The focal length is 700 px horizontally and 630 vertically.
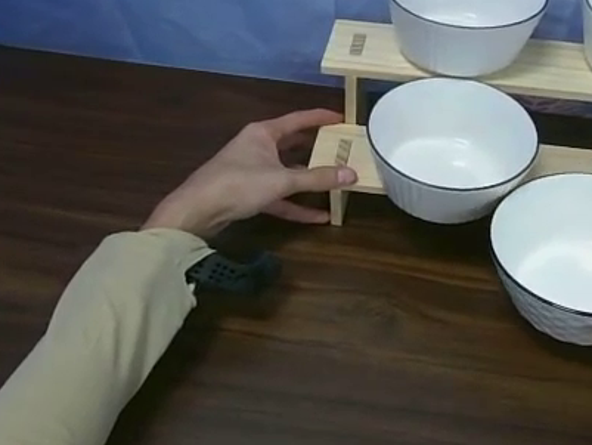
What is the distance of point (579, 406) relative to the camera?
42.8cm

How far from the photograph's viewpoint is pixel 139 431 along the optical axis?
451mm

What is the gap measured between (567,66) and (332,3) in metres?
0.20

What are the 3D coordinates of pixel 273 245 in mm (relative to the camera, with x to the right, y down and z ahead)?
(-16, 18, 539)

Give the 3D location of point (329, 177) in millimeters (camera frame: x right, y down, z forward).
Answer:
(23, -34, 490)

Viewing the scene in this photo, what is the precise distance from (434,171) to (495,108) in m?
0.06

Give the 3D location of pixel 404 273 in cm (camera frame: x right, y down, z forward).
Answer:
(7.6, 4.0, 50.5)

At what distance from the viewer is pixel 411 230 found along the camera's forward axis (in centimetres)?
53.4

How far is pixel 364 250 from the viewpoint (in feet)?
1.72

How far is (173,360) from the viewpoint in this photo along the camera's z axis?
477mm

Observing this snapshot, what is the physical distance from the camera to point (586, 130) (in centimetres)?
59.7

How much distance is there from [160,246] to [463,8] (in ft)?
0.94

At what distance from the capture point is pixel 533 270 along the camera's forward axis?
1.492ft

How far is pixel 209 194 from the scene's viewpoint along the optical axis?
0.45 metres

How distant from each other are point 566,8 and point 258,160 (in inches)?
10.81

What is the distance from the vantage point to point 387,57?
50.6 centimetres
